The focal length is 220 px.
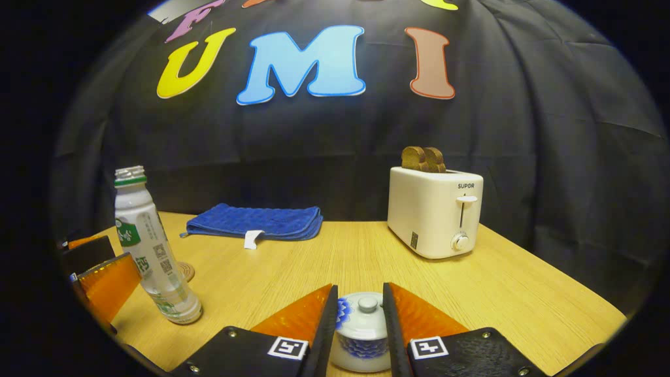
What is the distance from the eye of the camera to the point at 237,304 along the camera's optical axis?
213 mm

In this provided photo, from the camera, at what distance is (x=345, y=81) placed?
49.9 cm

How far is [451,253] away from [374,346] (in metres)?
0.264

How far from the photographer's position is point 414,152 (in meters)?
0.391

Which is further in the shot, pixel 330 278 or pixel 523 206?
pixel 523 206

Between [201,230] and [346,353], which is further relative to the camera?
[201,230]

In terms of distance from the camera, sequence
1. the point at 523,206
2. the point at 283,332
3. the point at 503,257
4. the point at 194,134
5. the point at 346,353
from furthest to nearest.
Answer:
1. the point at 194,134
2. the point at 523,206
3. the point at 503,257
4. the point at 346,353
5. the point at 283,332

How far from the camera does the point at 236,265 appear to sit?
1.056 ft

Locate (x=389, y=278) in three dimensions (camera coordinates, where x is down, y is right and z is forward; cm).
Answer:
(15.2, 8.0, 27.9)

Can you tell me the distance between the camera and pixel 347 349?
0.112 metres

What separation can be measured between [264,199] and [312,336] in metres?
0.541

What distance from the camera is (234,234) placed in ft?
1.445

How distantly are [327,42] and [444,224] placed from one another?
0.627 m

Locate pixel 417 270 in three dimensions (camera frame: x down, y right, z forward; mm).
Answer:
(148, 128, 289)

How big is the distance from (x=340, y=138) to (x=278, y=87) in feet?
0.801

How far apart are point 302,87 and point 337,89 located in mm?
96

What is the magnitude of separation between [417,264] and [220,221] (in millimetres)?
473

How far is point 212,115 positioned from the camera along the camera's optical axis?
0.510 metres

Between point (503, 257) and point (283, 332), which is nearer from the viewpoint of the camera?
point (283, 332)

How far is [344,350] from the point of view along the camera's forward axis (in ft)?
0.378

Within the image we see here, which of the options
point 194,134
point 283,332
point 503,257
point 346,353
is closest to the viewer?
point 283,332

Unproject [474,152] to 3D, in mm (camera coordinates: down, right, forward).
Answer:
(-130, 417, 525)

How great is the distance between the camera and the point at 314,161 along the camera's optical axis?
54.8 centimetres
